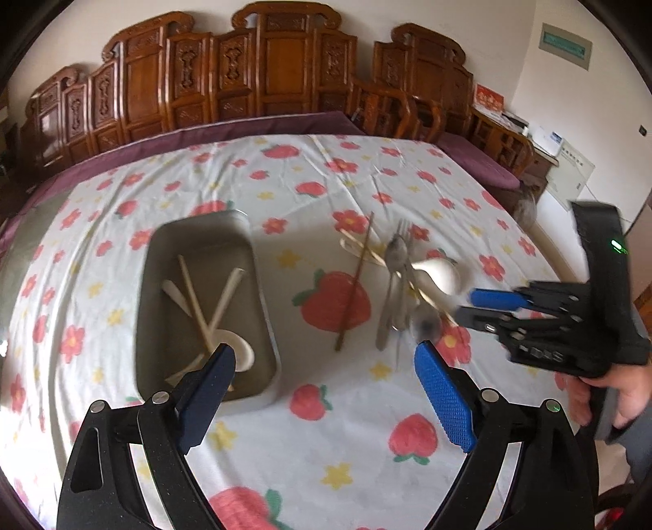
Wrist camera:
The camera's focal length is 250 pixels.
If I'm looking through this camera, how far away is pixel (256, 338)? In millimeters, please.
235 mm

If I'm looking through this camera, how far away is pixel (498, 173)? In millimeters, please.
887 mm

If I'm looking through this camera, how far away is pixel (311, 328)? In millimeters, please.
249 mm

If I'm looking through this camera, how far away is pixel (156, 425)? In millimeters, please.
54 mm

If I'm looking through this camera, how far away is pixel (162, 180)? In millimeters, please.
397 mm

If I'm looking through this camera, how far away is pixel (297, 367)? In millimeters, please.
222 mm

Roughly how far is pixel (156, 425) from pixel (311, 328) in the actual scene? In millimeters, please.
199 mm

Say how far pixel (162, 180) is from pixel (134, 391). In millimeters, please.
402 mm

